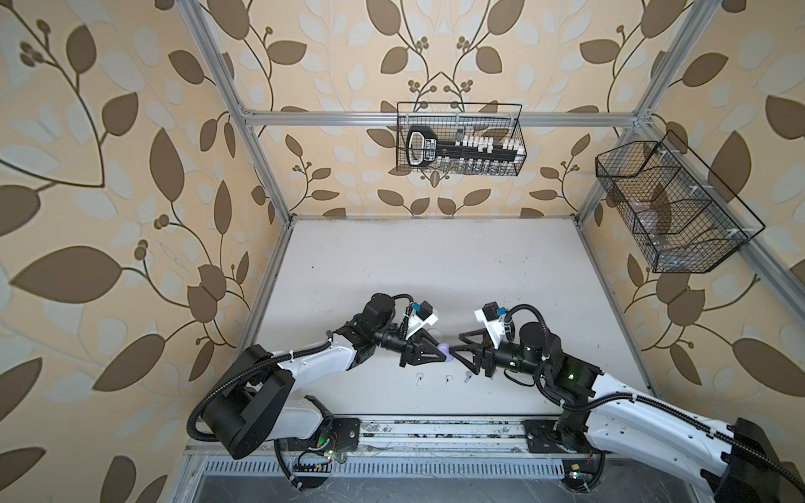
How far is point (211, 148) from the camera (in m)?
0.826
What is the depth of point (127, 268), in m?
0.590
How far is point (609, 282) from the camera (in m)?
1.089
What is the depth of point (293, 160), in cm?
106.6
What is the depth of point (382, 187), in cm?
115.6
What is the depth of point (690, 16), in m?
0.738
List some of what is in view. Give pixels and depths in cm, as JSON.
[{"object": "black tool with white pieces", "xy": [424, 147], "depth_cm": 84.7}]
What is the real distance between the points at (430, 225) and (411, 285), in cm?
28.9
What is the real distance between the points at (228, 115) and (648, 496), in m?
1.436
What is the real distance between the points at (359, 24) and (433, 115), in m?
0.292
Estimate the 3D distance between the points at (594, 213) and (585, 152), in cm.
28.0
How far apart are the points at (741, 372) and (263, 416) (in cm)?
92.3
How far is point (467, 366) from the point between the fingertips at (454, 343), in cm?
6.9
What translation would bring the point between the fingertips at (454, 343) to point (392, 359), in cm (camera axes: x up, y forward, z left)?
-3.1, -2.4, 14.4
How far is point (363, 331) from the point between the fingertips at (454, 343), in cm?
21.5
